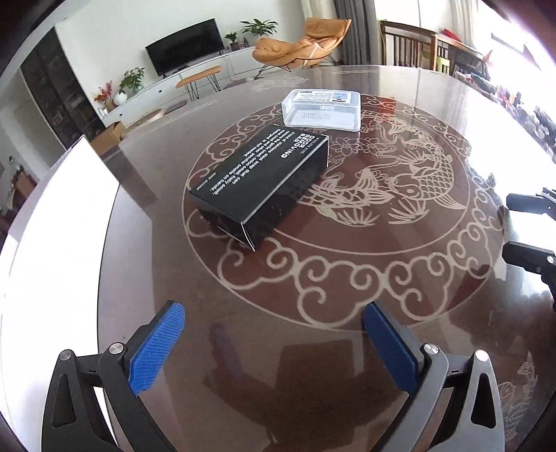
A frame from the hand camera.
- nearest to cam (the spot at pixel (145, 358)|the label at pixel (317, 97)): The spot at pixel (145, 358)
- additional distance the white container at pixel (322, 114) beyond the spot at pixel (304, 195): 1.2 in
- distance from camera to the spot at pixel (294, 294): 5.2 in
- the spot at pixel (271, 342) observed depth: 4.7 in
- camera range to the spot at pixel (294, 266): 5.6 in
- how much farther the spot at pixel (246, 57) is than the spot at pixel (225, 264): 64.8 in
